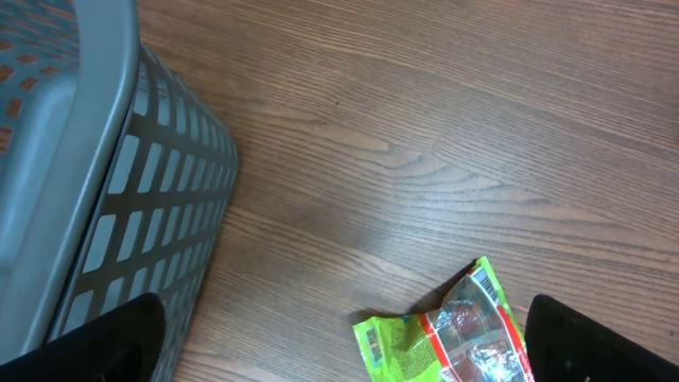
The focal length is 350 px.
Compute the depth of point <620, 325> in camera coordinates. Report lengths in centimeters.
37.1 cm.
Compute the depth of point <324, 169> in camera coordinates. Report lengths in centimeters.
38.7 cm.
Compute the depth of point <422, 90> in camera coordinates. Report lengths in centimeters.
38.5 cm.
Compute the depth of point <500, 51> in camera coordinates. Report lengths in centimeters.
38.3 cm.
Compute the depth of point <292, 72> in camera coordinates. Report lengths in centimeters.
39.1 cm.
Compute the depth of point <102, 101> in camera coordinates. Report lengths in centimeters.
10.6 cm.
